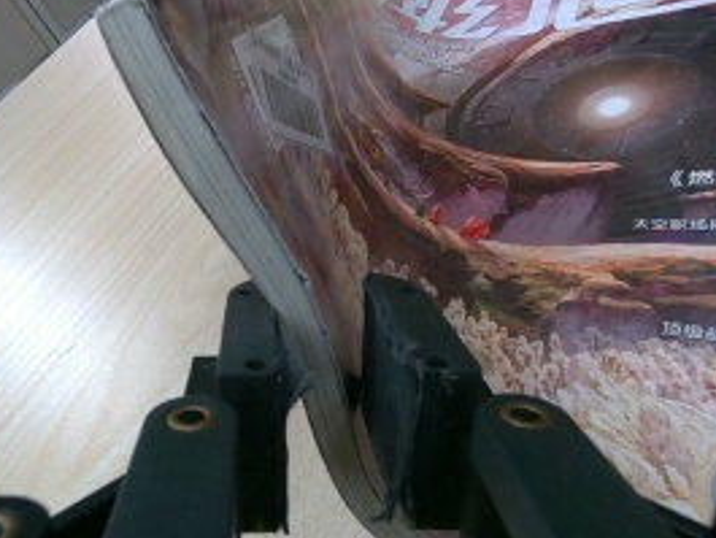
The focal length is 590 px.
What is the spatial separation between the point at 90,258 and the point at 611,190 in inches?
8.58

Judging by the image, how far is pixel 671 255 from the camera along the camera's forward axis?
160 millimetres

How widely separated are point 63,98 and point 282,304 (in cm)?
39.8

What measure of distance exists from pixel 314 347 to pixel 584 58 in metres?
0.183

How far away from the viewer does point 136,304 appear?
0.232m

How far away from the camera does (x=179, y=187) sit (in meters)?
0.278

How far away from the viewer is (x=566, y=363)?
14.7 cm

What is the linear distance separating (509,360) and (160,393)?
0.384 ft

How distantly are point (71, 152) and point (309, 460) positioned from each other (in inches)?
10.73

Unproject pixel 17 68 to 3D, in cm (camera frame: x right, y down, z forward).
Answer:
(-97.1, -57.4, 156.4)

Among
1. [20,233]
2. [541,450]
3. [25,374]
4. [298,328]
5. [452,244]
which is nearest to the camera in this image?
[541,450]

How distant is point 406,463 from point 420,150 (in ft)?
0.493

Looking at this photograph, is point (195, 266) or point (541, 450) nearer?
point (541, 450)

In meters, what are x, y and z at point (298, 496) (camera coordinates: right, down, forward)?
(-0.017, 0.063, 0.160)

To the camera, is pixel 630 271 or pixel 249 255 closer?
pixel 249 255

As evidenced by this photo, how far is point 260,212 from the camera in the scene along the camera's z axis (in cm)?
7.9

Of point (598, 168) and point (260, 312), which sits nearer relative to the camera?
point (260, 312)

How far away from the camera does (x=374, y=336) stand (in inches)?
3.59

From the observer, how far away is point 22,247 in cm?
29.5

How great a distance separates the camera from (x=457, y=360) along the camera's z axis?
7.7 cm

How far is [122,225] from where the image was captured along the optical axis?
274 millimetres

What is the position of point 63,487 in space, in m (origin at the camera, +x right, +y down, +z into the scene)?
(-0.100, 0.075, 0.185)

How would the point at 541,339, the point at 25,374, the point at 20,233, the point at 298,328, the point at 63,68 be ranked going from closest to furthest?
the point at 298,328 < the point at 541,339 < the point at 25,374 < the point at 20,233 < the point at 63,68
